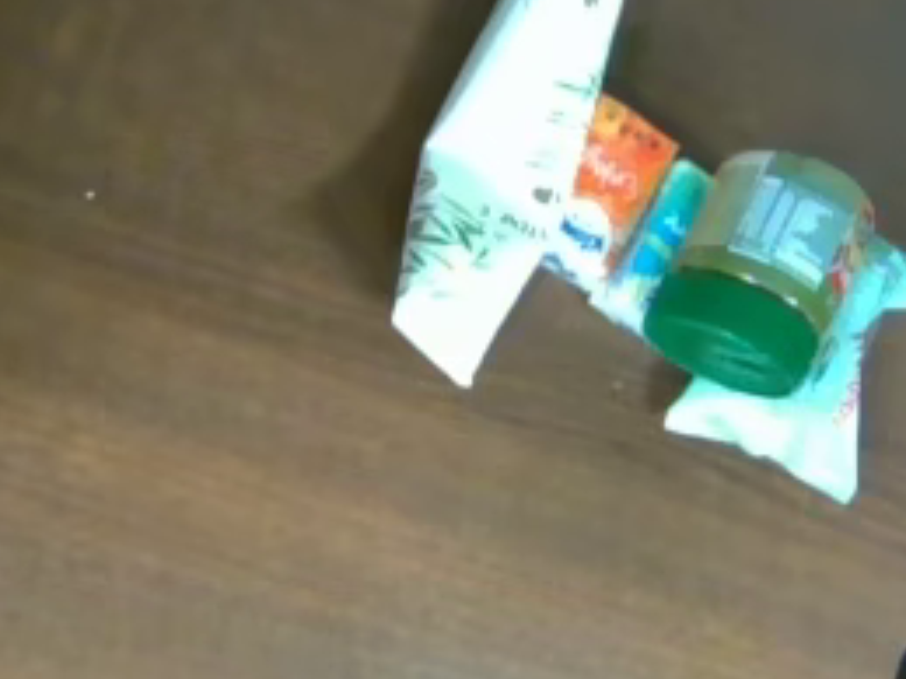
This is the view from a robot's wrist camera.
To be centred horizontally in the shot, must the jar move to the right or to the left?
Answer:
left
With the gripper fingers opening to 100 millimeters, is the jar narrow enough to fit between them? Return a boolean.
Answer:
True
